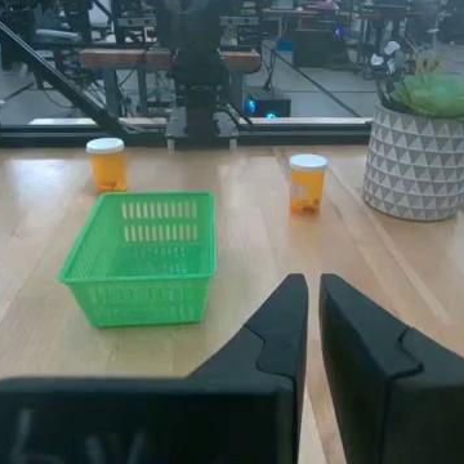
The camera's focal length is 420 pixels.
Q: The basket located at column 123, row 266 within 0.68m of the fingers' ends?
A: yes
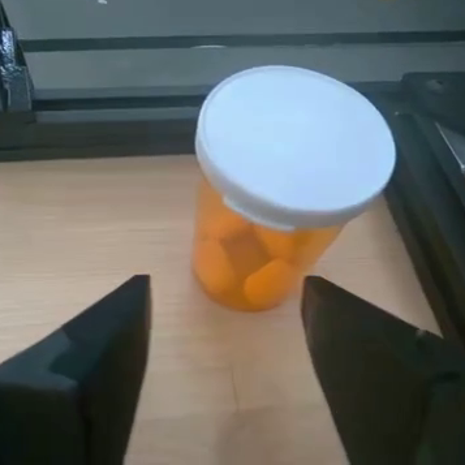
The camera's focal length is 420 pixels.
Q: The pill bottle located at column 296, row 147 within 0.025m of the fingers' ends?
A: no
